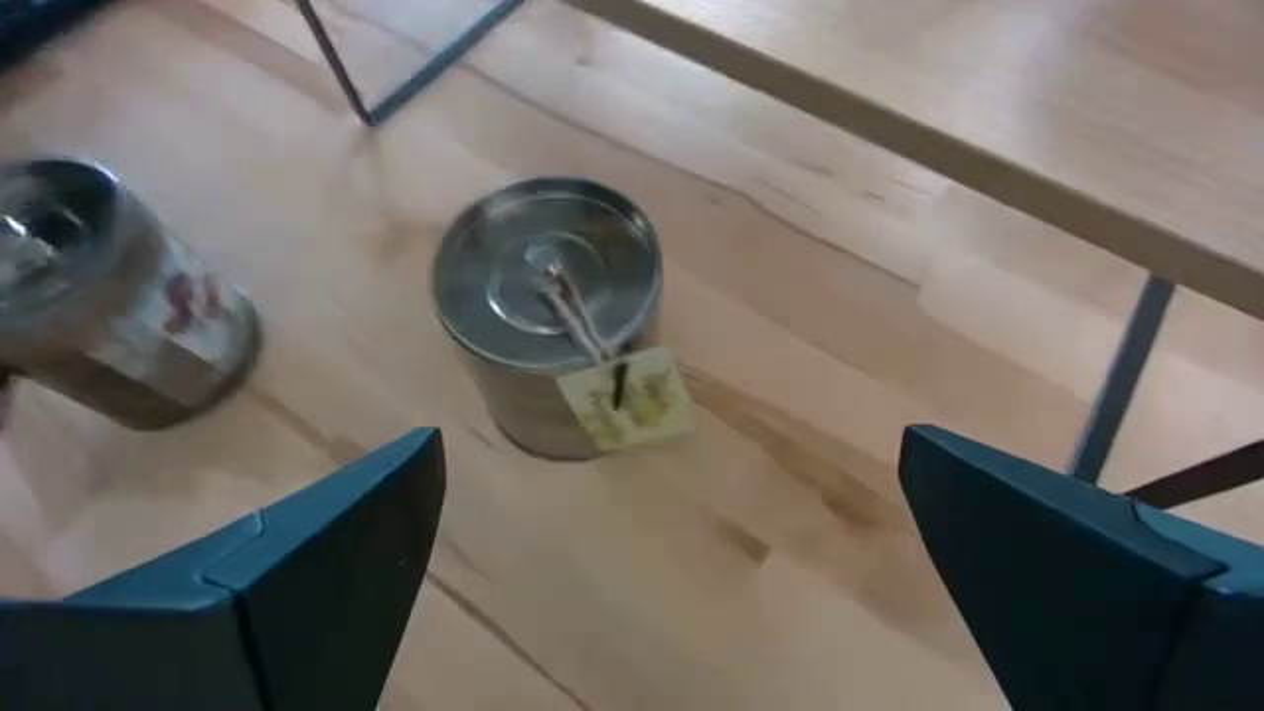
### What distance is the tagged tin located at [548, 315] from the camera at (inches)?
The camera is 8.0 in from the tagged tin located at [548, 315].

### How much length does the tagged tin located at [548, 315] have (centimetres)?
Maybe 11.2 cm.

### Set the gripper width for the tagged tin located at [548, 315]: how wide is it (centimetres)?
Close to 6.7 cm.

